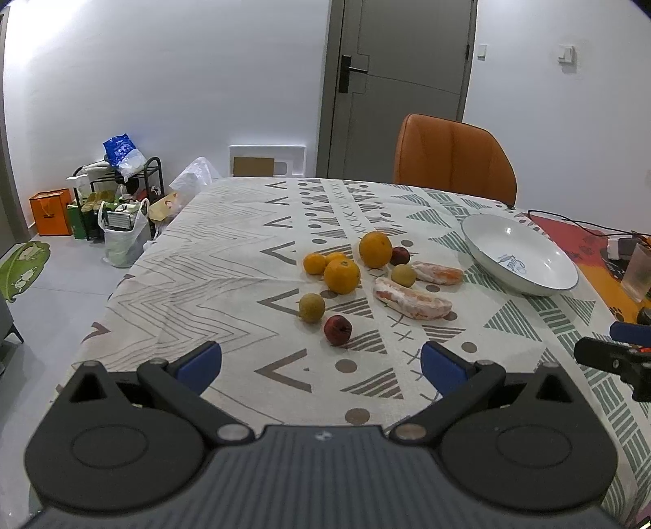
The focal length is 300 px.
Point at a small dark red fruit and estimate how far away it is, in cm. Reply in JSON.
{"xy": [337, 329], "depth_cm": 25.4}
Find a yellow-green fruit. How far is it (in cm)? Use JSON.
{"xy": [310, 305], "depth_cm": 27.4}
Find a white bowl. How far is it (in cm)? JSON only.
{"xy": [521, 258], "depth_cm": 41.7}
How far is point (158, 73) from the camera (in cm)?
131.8
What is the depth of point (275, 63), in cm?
139.2
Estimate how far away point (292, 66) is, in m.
1.410
